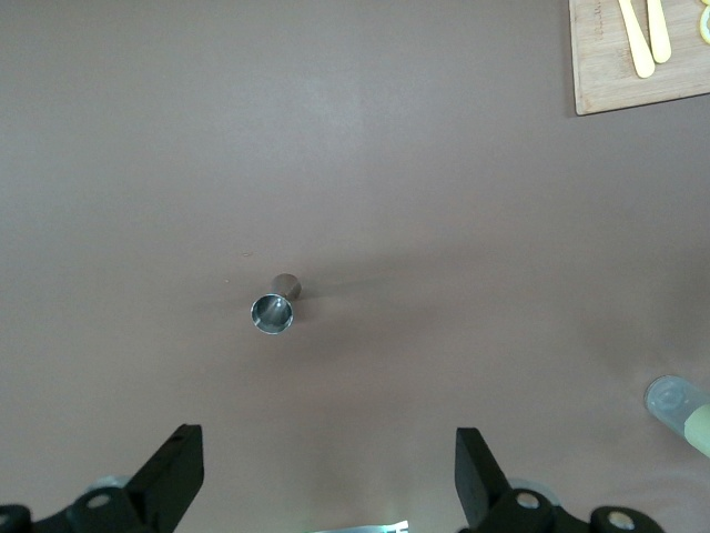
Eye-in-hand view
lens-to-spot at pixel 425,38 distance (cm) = 53.7
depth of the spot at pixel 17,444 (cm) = 63.9
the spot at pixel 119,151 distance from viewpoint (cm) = 55.2
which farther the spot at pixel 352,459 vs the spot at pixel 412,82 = spot at pixel 352,459
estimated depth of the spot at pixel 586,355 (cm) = 64.8
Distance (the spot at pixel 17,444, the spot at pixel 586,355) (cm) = 86.7
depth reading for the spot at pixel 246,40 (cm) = 52.9
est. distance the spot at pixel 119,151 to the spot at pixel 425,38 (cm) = 41.8
